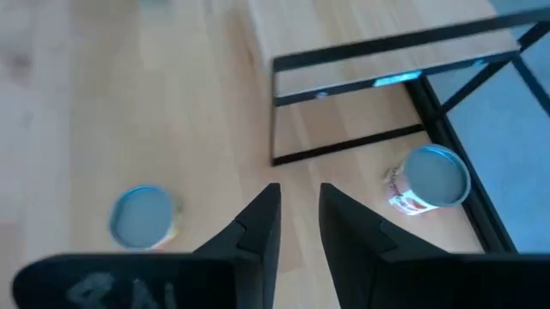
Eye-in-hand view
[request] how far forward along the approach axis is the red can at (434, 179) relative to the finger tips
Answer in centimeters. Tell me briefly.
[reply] About 14.8 cm, forward only.
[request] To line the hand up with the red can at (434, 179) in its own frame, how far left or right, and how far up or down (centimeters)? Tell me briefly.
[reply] It's 14.9 cm right and 6.4 cm down.
